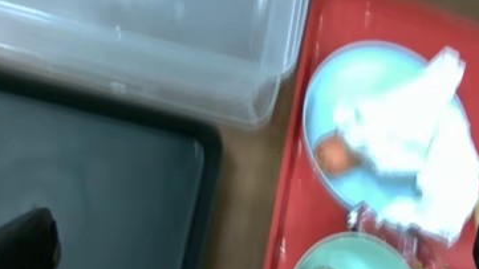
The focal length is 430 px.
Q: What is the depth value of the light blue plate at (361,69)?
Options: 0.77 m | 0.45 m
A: 0.45 m
